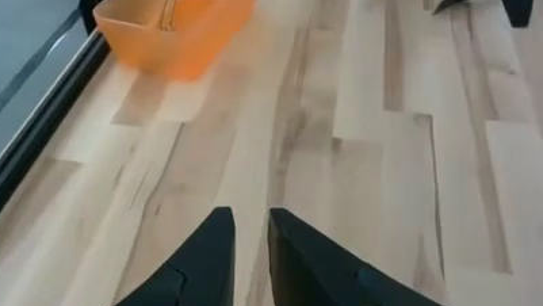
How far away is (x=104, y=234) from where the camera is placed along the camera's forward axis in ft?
1.124

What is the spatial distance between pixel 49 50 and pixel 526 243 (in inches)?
82.97

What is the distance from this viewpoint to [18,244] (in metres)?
0.335

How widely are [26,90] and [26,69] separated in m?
0.155

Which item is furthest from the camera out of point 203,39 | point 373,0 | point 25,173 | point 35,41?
point 35,41

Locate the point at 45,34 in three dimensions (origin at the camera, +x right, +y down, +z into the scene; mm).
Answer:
(-1125, -592, 2043)

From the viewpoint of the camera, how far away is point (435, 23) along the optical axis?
0.531 metres

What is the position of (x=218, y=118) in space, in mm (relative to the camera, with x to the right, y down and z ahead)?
(-53, -34, 432)

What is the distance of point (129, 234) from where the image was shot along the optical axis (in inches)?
13.50

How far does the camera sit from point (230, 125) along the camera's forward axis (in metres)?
0.424

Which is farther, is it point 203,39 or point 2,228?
point 203,39

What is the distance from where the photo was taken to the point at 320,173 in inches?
15.18

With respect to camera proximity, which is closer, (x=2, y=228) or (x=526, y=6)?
(x=526, y=6)

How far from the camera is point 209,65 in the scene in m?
0.486

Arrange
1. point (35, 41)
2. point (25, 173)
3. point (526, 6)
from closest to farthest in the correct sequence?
1. point (526, 6)
2. point (25, 173)
3. point (35, 41)

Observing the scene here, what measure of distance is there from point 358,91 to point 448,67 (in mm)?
102

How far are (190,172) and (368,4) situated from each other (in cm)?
32.8

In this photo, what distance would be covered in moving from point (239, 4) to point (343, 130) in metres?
0.202

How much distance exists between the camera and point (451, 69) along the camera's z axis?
18.69 inches

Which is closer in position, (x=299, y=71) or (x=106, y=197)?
(x=106, y=197)

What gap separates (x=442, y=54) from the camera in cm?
49.2

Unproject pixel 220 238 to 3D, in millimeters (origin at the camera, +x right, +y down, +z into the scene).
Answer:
(-10, 17, 84)

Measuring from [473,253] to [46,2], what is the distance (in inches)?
99.35
